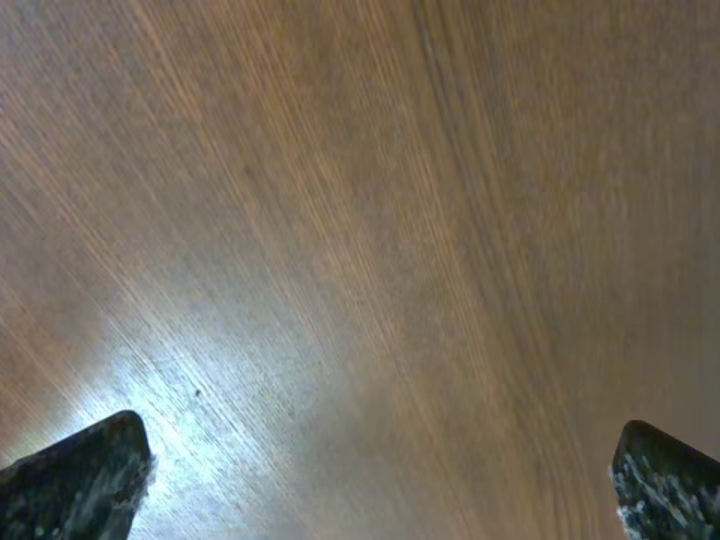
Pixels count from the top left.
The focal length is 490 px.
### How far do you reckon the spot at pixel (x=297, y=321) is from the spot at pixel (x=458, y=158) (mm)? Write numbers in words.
One hundred twenty-four millimetres

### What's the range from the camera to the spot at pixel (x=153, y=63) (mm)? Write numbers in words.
Two hundred eleven millimetres

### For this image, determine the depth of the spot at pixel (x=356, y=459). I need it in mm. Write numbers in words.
Three hundred twenty-eight millimetres

